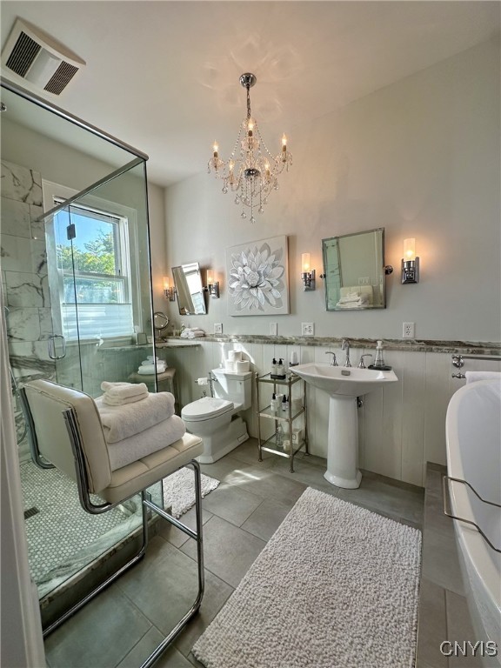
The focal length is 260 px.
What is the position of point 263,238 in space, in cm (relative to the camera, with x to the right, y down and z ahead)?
(12, -87, 235)

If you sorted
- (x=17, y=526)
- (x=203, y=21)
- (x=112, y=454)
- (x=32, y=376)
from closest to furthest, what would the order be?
1. (x=17, y=526)
2. (x=112, y=454)
3. (x=203, y=21)
4. (x=32, y=376)

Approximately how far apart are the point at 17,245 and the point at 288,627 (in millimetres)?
2734

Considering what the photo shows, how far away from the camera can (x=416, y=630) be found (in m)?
1.02

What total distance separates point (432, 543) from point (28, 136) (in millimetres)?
3392

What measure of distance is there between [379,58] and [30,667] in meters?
2.78

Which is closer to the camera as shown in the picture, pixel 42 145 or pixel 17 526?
pixel 17 526

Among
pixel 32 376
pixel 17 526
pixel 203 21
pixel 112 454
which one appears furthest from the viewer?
pixel 32 376

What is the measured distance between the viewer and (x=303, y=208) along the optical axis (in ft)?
7.03

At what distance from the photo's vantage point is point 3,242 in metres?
1.82

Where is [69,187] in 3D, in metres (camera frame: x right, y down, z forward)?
(-1.51, -1.22, 2.14)

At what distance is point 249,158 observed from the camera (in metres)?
1.58

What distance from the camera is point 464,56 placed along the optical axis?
1.54 metres

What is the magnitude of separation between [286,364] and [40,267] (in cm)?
212

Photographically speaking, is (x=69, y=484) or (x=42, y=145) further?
(x=42, y=145)

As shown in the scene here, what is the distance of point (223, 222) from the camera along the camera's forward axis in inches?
103

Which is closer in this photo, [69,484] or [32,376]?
[69,484]

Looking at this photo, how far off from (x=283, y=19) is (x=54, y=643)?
2.99m

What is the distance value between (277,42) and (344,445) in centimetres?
252

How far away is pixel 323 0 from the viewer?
1245 millimetres

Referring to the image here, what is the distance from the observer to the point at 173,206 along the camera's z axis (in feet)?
9.91

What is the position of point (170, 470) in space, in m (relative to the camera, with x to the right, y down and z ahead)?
(-0.31, 0.54, 1.01)

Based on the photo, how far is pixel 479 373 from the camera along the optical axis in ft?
4.91
